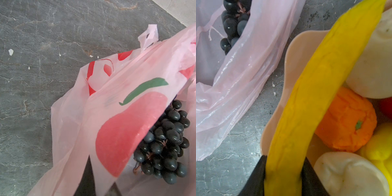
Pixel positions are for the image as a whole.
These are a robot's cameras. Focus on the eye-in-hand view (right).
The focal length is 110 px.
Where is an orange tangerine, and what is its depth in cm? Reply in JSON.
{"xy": [348, 122], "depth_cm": 9.9}
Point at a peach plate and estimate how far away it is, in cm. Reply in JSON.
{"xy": [297, 56], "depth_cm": 10.6}
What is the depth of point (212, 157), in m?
0.19
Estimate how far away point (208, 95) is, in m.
0.12
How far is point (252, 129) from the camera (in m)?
0.18
